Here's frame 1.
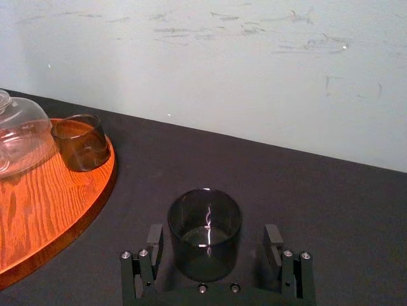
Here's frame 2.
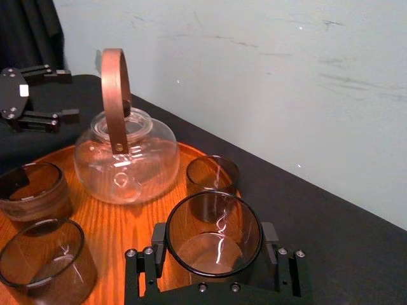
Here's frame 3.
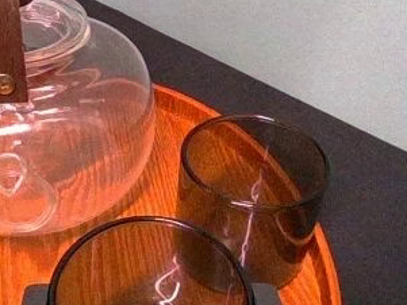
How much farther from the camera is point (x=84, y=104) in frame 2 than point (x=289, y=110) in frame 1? 0.221 m
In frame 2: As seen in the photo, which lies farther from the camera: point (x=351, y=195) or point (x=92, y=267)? Point (x=351, y=195)
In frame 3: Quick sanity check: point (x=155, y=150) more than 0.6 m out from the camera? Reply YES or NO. NO
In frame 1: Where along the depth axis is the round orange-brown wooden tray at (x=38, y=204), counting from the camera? 0.307 m
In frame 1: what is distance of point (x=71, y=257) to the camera 0.252 m
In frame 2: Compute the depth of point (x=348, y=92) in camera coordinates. 0.316 m
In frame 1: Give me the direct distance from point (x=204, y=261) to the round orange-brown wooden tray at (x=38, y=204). 0.230 m
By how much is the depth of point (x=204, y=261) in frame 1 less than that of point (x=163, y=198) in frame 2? 0.143 m
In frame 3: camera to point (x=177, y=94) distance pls 0.362 m
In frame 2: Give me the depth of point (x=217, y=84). 0.462 m
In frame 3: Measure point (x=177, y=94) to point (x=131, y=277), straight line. 0.184 m
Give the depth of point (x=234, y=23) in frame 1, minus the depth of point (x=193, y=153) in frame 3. 0.087 m
